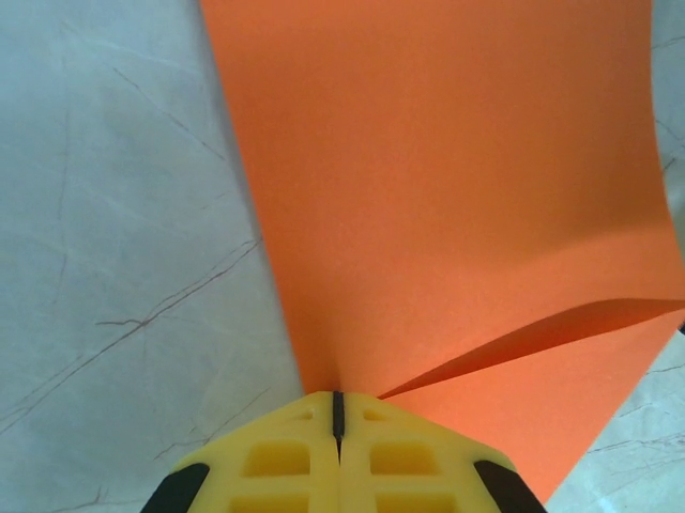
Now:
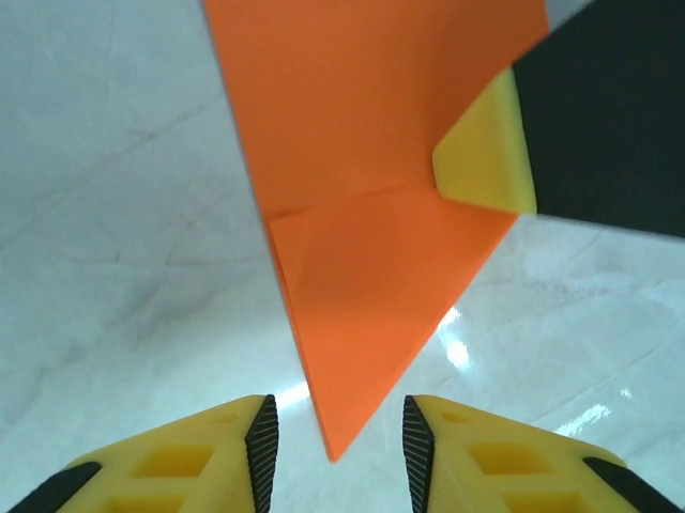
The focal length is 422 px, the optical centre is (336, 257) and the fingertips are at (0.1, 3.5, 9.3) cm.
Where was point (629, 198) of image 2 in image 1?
out of view
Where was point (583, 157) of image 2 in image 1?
out of view
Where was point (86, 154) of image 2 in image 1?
[36, 361]
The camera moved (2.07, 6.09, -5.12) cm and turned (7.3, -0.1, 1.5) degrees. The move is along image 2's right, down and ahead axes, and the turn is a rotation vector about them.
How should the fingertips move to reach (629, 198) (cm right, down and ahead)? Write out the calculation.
Match in image 1: out of view, so can't triangulate
Estimated depth ≈ 8.6 cm
Right of the camera = (x − centre x) × depth / focal length = (629 − 336) × 8.6 / 422 = 6.0 cm
Down from the camera = (y − centre y) × depth / focal length = (198 − 257) × 8.6 / 422 = -1.2 cm
Offset = (right, down, depth) − fingertips = (6.0, -1.2, 8.6) − (0.1, 3.5, 9.3) = (5.9, -4.7, -0.7) cm
Between the fingers? no
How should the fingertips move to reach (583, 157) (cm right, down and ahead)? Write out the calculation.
Match in image 1: out of view, so can't triangulate
Estimated depth ≈ 9.0 cm
Right of the camera = (x − centre x) × depth / focal length = (583 − 336) × 9.0 / 422 = 5.3 cm
Down from the camera = (y − centre y) × depth / focal length = (157 − 257) × 9.0 / 422 = -2.1 cm
Offset = (right, down, depth) − fingertips = (5.3, -2.1, 9.0) − (0.1, 3.5, 9.3) = (5.2, -5.6, -0.3) cm
Between the fingers? no
